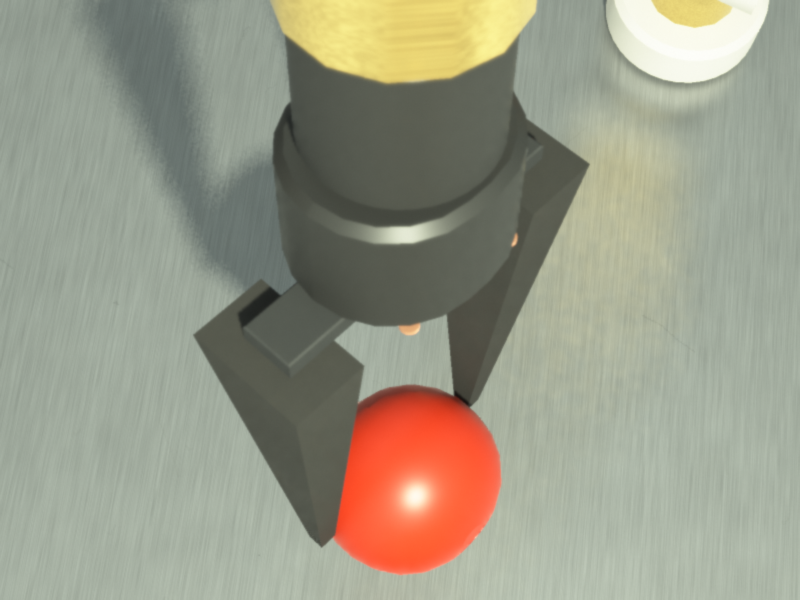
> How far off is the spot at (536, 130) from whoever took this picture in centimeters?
37.1
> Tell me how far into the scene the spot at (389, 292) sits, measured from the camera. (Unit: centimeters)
31.8
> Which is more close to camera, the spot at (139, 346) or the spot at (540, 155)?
spot at (540, 155)
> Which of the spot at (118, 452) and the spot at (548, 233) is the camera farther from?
spot at (118, 452)
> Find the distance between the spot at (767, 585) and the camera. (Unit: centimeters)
75.2
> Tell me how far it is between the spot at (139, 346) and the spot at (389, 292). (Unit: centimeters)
49.1
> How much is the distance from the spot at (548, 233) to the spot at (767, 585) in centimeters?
43.3
